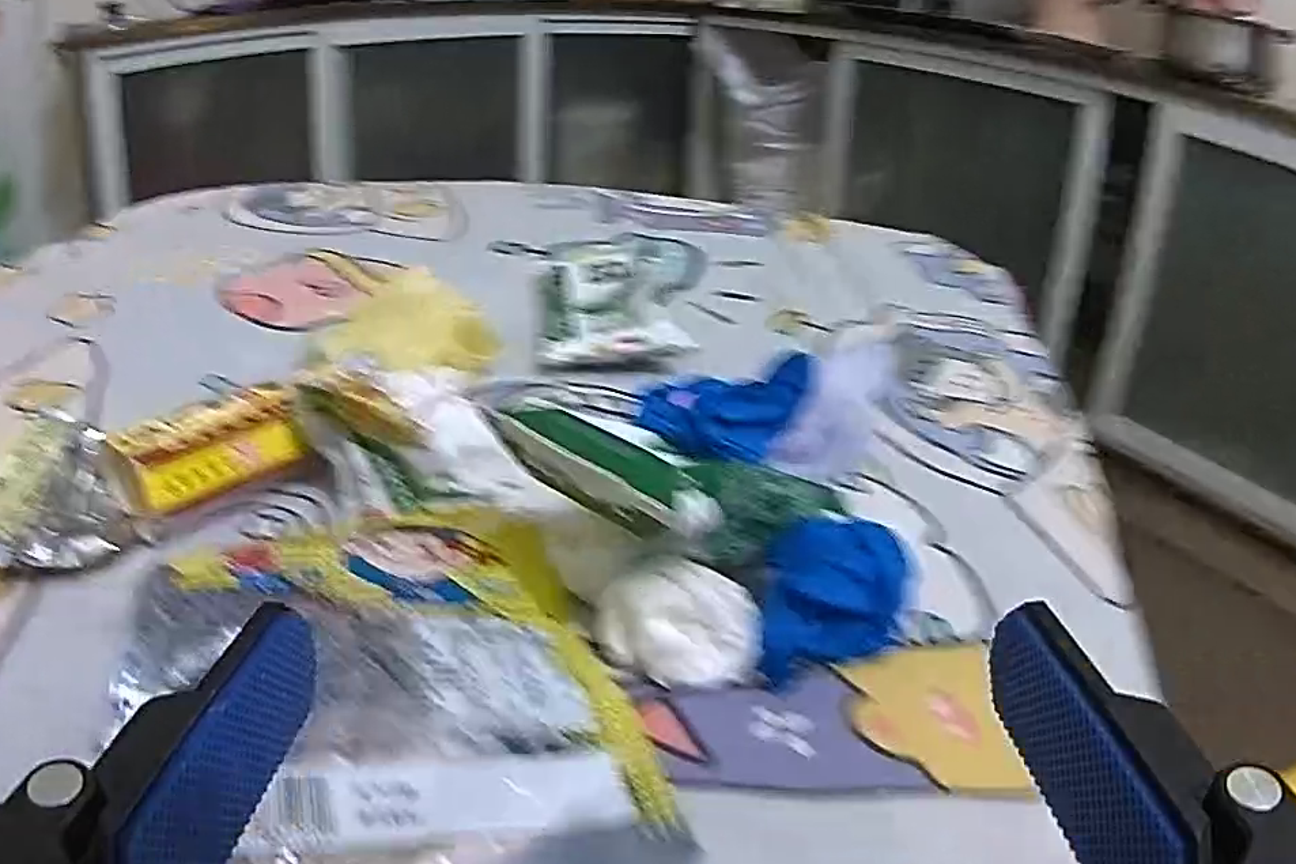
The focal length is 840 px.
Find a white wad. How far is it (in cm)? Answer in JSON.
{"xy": [676, 615], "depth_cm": 26.9}
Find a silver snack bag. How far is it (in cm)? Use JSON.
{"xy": [411, 738], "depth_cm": 21.0}
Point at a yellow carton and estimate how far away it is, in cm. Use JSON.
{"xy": [207, 452], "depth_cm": 30.6}
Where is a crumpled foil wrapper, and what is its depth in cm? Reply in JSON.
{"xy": [37, 500], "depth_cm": 25.9}
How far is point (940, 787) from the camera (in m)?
0.225
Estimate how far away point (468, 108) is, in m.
1.677
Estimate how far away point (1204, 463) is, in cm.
114.5
